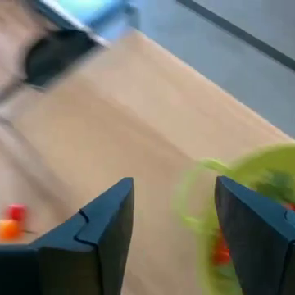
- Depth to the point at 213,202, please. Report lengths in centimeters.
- 24.9 cm
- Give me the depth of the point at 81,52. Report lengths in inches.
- 16.1 in
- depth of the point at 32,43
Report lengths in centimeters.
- 41.3 cm
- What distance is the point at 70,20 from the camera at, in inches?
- 21.5 in
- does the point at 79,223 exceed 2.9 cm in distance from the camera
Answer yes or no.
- yes
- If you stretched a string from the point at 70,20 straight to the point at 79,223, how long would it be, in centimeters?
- 56.8 cm
